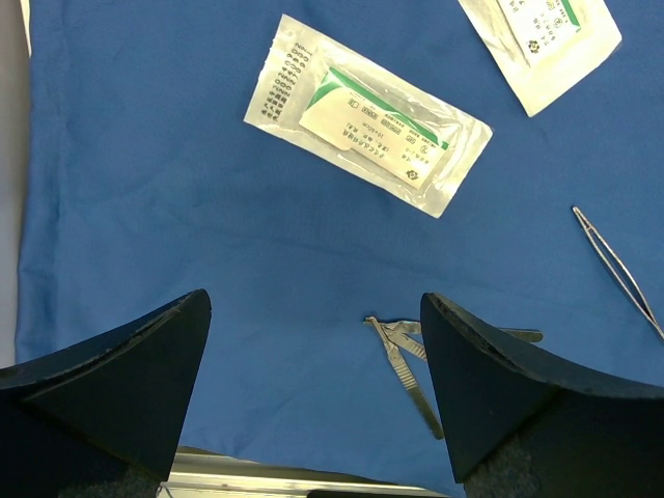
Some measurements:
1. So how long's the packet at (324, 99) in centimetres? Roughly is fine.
~13cm
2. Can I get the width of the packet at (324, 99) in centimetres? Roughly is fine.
~6cm
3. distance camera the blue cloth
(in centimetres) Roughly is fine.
~25cm
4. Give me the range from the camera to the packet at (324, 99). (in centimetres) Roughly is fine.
~22cm
